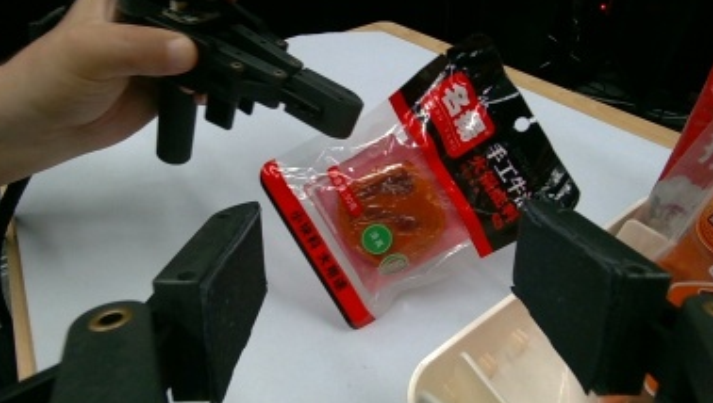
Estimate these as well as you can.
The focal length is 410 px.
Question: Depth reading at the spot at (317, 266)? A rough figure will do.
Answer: 9 inches.

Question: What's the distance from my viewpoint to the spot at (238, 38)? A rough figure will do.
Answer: 9 inches.

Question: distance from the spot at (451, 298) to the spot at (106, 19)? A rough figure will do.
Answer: 10 inches.

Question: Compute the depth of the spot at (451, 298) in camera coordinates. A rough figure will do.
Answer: 10 inches.

